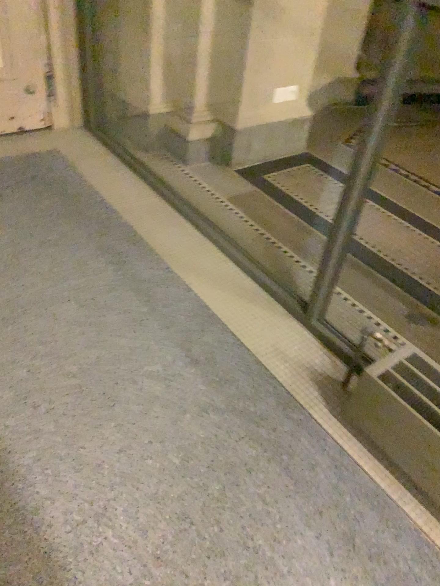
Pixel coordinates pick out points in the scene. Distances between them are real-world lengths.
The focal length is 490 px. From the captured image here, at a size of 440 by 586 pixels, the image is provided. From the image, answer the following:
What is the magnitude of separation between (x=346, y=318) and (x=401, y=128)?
2615 mm

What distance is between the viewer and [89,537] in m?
1.22

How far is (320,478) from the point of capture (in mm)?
1409

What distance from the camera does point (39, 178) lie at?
2.57m

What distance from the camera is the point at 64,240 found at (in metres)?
2.17

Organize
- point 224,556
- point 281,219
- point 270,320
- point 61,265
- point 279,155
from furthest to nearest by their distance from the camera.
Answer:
point 279,155 → point 281,219 → point 61,265 → point 270,320 → point 224,556

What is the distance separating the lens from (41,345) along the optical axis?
1.68 metres

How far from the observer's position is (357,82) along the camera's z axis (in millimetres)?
3908

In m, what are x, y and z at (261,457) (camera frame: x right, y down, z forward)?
(0.13, 0.51, 1.44)

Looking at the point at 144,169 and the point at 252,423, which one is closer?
the point at 252,423

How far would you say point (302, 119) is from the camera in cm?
308

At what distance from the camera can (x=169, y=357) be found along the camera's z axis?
171cm

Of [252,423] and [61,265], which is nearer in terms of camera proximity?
[252,423]

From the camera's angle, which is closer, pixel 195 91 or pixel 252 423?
pixel 252 423

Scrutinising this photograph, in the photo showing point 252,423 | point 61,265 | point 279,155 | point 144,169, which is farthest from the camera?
point 279,155

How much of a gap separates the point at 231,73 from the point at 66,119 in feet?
3.54

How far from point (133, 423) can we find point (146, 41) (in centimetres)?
212

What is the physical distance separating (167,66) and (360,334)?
1.88 metres

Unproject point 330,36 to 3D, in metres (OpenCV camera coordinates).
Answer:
(0.80, -1.80, 3.48)

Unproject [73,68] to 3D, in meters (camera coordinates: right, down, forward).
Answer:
(-0.87, -1.30, 2.89)

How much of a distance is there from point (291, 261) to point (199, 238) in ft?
1.46

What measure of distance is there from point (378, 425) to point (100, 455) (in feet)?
2.62

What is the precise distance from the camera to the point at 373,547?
4.17 ft
